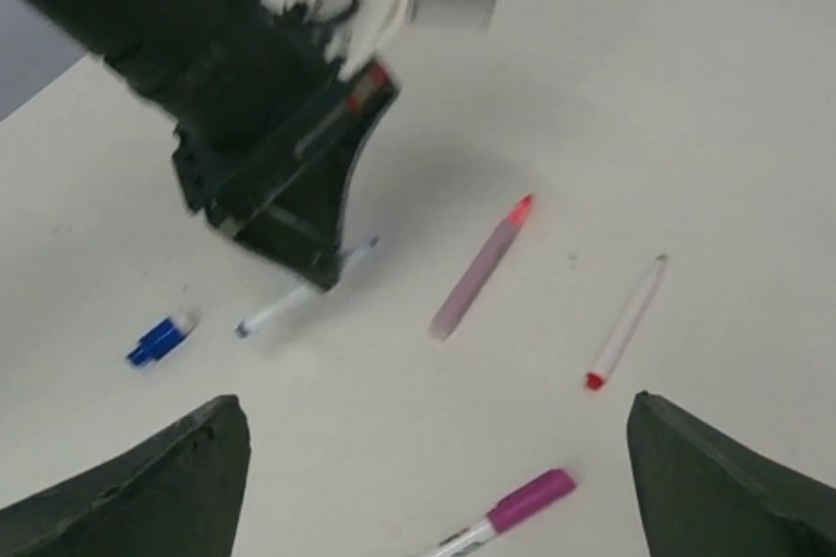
To bring the magenta-capped pen near column 554, row 484 within the gripper's grasp, should the gripper travel toward the camera image's right side?
yes

Sliding a ruler held flat across the picture from its bottom edge upward, which of the magenta-capped pen near column 554, row 484 or the white pen near column 622, row 331 does the ruler reach first?
the magenta-capped pen

If you kept only the pixel columns with index above width / 2, would the white pen near column 622, row 331 still be visible?
yes

When a scanner sweeps this picture from top to bottom, does it reach the magenta-capped pen near column 554, row 484 later than the white pen near column 622, row 331?
yes

